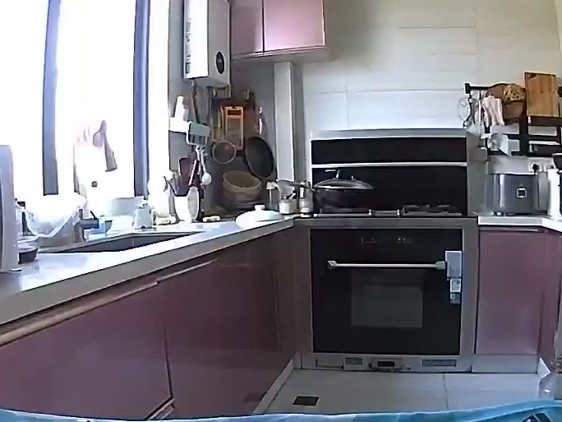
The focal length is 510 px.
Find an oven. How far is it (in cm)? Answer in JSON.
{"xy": [393, 280], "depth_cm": 246.7}
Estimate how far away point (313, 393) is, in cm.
234.1
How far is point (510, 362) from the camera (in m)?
2.419
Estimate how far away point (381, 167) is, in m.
2.782
